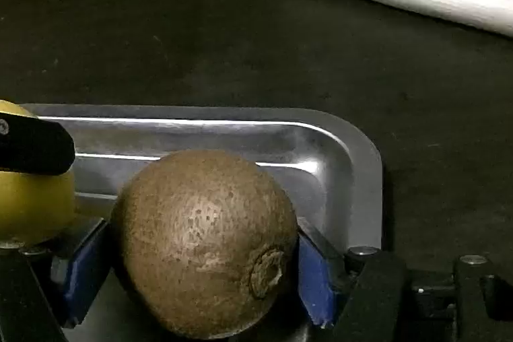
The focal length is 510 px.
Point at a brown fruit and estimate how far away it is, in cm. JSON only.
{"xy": [205, 225], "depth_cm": 11.7}
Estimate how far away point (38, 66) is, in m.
0.31
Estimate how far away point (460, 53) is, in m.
0.24
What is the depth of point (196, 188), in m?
0.12
